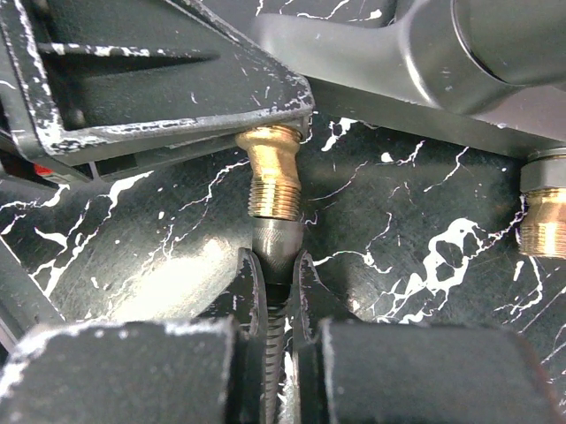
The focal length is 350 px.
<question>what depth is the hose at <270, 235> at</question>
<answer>roughly 13 centimetres</answer>
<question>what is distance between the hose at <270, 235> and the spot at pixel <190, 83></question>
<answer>roughly 6 centimetres</answer>
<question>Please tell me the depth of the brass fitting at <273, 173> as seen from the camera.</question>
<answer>roughly 13 centimetres</answer>
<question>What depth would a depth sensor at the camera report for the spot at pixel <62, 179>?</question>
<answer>roughly 11 centimetres</answer>
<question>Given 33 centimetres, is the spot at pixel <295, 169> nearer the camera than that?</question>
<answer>yes</answer>
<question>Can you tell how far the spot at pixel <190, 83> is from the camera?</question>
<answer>roughly 11 centimetres</answer>
